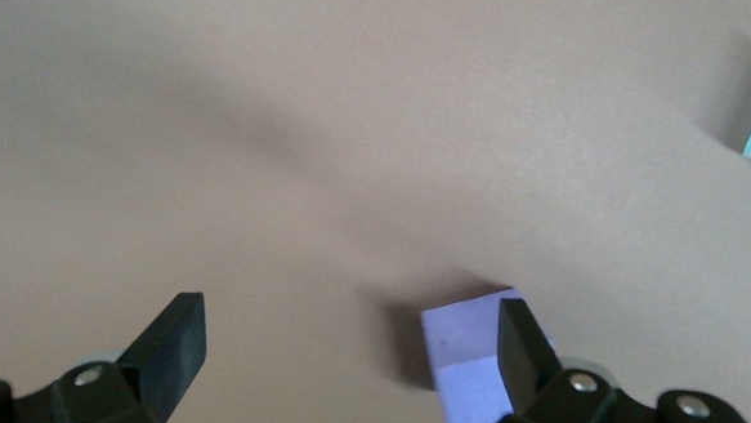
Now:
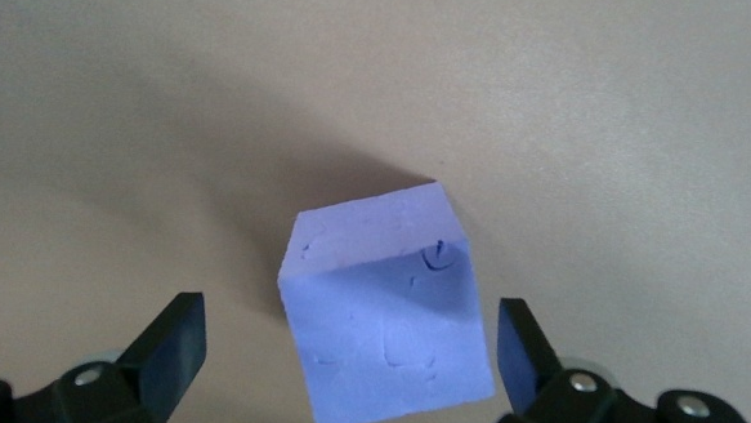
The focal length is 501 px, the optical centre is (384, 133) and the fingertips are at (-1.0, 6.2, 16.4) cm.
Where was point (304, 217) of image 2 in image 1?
[428, 315]
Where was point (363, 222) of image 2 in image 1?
[476, 323]
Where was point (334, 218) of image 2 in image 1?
[451, 318]
